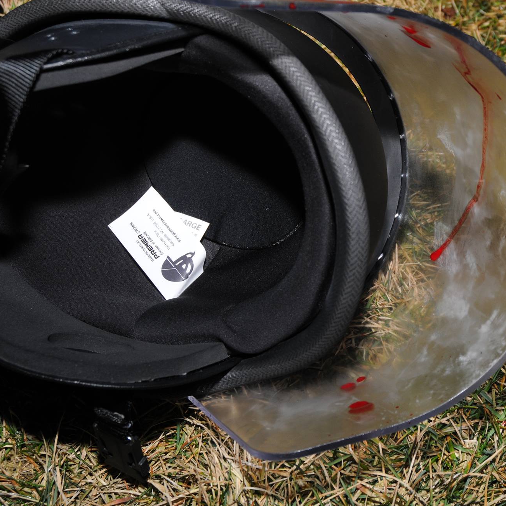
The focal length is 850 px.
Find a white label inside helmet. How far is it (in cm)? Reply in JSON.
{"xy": [162, 242], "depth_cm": 60.6}
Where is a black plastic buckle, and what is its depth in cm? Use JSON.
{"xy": [120, 443], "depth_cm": 53.0}
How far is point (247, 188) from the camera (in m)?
0.60
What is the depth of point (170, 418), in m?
0.60
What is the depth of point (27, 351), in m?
0.48
